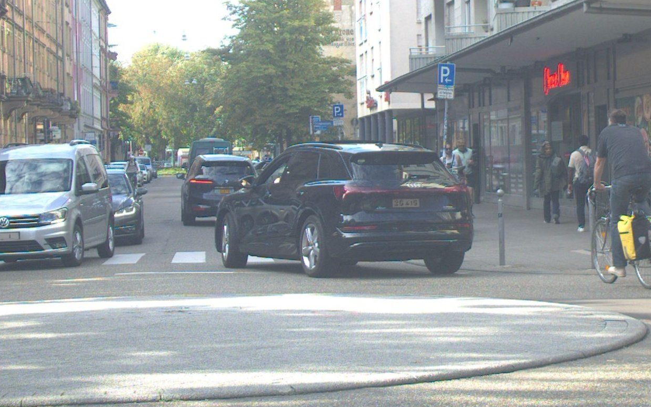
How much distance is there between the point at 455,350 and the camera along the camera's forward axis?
12.0 m

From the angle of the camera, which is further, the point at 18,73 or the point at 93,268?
the point at 18,73

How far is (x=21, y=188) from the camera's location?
28056mm

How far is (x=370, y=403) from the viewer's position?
10.2 metres

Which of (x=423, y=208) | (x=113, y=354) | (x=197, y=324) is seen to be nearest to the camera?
(x=113, y=354)

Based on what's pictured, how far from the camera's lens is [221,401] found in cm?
1019

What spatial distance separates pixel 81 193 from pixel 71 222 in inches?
24.5

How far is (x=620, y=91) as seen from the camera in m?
34.5

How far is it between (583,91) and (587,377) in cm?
2761

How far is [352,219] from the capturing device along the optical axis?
20.9 m

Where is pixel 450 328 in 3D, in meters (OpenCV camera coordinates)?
(0.93, 0.93, 13.47)

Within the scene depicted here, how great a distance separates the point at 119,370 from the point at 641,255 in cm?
839

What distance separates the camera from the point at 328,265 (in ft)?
70.5

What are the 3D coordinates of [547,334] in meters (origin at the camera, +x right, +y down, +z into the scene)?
(1.61, 0.94, 13.09)

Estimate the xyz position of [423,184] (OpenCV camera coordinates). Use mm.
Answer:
(1132, -215, 20908)

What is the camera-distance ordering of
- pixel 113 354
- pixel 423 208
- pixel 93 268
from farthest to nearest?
pixel 93 268 → pixel 423 208 → pixel 113 354

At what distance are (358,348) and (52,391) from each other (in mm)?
2410

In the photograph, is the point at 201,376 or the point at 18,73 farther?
the point at 18,73

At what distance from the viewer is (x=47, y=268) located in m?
24.8

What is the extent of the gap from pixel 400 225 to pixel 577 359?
8.86 metres

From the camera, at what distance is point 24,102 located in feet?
261

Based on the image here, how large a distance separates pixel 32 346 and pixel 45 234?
12.5 m

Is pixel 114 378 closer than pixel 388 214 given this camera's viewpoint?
Yes
